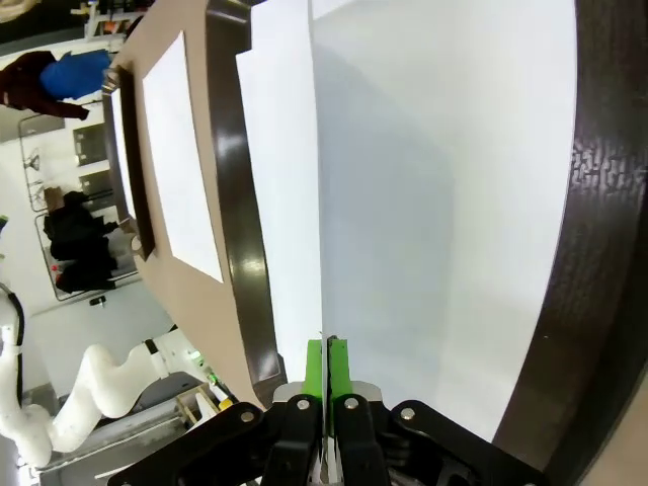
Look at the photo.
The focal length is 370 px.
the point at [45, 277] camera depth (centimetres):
333.9
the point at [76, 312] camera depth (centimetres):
367.9
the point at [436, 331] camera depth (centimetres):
17.9
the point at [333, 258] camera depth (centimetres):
23.0
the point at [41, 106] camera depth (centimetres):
151.2
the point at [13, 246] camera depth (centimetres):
300.7
